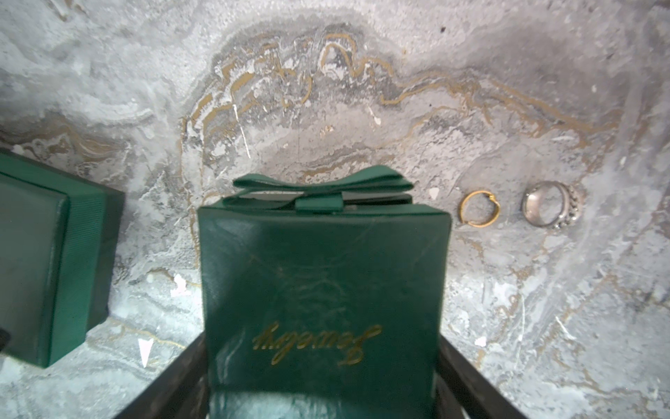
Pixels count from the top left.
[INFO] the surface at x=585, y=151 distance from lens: 12.1cm
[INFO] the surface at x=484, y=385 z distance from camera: 6.4cm
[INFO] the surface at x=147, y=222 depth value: 13.9cm
